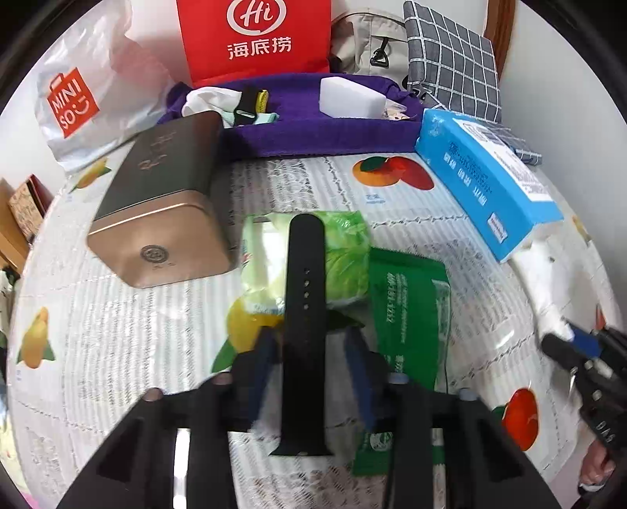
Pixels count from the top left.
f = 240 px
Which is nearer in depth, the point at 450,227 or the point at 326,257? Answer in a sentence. Of the point at 450,227 and the point at 326,257, the lower depth value goes to the point at 326,257.
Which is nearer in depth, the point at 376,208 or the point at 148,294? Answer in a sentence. Of the point at 376,208 and the point at 148,294, the lower depth value goes to the point at 148,294.
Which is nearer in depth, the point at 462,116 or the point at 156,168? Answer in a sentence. Of the point at 462,116 and the point at 156,168, the lower depth value goes to the point at 156,168.
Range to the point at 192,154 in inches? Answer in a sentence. From where the picture was taken, the point at 192,154 is about 4.5in away.
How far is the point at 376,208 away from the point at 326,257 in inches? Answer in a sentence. The point at 376,208 and the point at 326,257 sit about 3.1in from each other.
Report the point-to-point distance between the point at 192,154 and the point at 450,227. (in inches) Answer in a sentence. As the crow flies, the point at 192,154 to the point at 450,227 is 7.7in.
